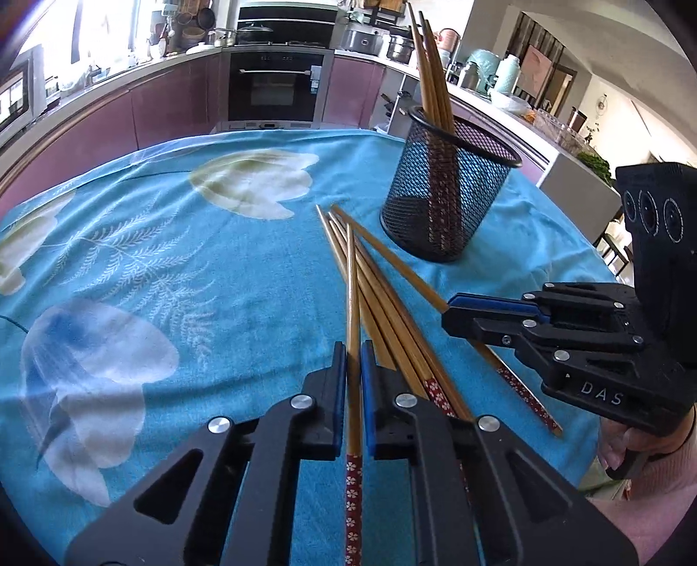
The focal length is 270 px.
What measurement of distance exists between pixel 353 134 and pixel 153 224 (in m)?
0.264

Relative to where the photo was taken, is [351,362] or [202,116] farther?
[202,116]

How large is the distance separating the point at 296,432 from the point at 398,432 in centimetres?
3.0

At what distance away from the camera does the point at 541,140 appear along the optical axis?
1.661 feet

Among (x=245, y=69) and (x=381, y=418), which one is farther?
(x=245, y=69)

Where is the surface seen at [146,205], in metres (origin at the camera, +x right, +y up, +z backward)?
(-0.180, 0.067, -0.177)

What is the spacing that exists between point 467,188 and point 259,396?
17.3 cm

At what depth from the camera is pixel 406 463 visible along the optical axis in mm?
107

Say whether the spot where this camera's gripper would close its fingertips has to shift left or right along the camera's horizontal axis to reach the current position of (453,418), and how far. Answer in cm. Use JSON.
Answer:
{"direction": "right", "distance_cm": 3.3}

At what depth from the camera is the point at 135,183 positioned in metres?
0.190

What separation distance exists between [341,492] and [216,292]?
0.129 metres

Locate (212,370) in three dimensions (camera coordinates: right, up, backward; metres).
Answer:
(-0.070, -0.045, -0.118)

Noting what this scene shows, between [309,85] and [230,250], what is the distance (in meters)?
2.245

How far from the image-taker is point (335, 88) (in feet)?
5.911

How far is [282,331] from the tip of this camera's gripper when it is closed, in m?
0.039

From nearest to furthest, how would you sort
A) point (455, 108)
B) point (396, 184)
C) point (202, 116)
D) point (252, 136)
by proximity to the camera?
point (396, 184), point (252, 136), point (455, 108), point (202, 116)

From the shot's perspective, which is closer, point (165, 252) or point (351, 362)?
point (351, 362)

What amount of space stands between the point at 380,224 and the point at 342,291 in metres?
0.080

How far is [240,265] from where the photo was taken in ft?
0.534

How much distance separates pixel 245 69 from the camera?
1.502m

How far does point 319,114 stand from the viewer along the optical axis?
198.4 centimetres

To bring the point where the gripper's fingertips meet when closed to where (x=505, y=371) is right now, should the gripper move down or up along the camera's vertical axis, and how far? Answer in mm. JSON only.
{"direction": "down", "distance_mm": 21}

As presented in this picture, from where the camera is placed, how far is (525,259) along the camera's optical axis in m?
0.238

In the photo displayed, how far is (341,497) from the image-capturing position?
0.301ft

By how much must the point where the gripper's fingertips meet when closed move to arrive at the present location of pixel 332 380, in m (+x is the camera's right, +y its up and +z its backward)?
(-0.007, -0.001, 0.038)

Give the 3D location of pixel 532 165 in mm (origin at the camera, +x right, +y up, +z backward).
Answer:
(496, 318, -561)

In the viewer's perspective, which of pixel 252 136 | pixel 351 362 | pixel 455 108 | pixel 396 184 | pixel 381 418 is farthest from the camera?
pixel 455 108
